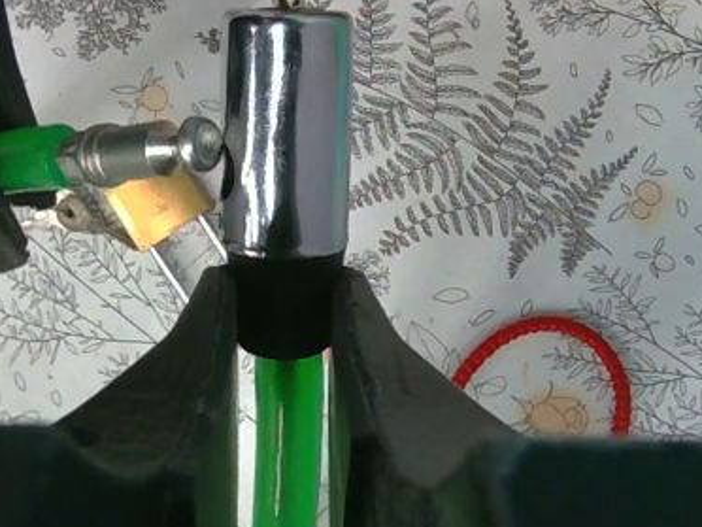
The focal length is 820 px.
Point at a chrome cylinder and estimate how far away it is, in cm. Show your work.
Pixel: (287, 72)
Endpoints: (284, 258), (289, 12)
Size in the image = sqrt((289 - 284)^2 + (258 - 12)^2) = 246 px
Real size ≈ 3.9 cm
Distance = focal length * real size / size in the image = 820 * 3.9 / 246 = 13.0 cm
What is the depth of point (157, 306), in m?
0.300
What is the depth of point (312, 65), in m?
0.128
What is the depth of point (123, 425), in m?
0.078
